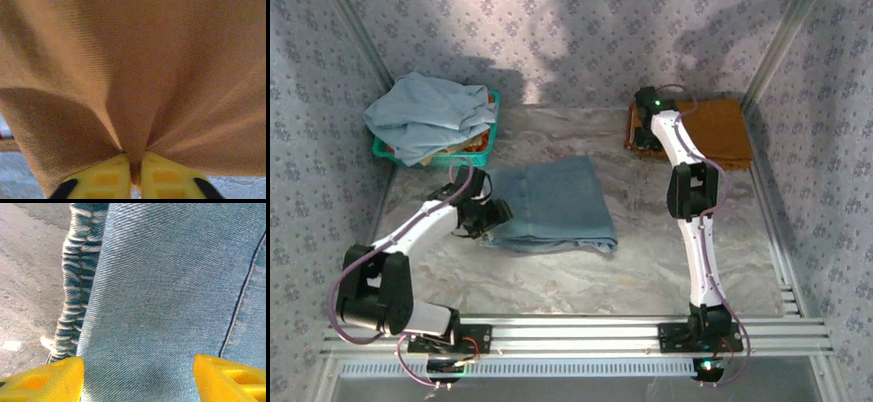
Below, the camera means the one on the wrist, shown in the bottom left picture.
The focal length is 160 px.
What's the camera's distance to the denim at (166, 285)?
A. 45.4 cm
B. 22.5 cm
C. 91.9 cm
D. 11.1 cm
D. 11.1 cm
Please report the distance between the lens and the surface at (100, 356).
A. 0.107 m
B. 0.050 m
A. 0.107 m
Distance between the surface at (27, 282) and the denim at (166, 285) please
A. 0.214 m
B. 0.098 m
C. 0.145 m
B. 0.098 m
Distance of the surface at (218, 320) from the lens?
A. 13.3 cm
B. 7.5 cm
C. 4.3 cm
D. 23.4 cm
A. 13.3 cm
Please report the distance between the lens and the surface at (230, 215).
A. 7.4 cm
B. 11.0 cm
B. 11.0 cm
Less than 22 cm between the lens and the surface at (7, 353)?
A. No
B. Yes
B. Yes
